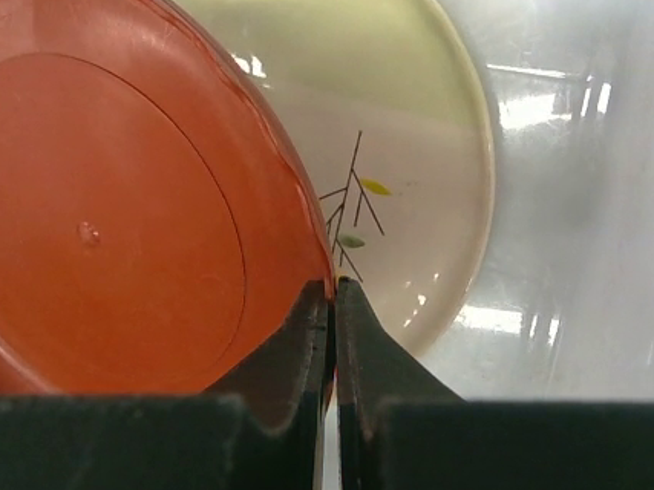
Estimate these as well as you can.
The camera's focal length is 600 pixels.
More than 19cm between the camera and the spot at pixel (80, 46)?
(a) No (b) Yes
a
The spot at pixel (190, 426) and the spot at pixel (362, 124): which one is nearer to the camera?
(a) the spot at pixel (362, 124) (b) the spot at pixel (190, 426)
b
closer one? the spot at pixel (164, 181) / the spot at pixel (558, 124)
(a) the spot at pixel (558, 124) (b) the spot at pixel (164, 181)
b
So how far away from us is the spot at pixel (271, 256) in this picture?
(a) 14.9cm (b) 7.5cm
a
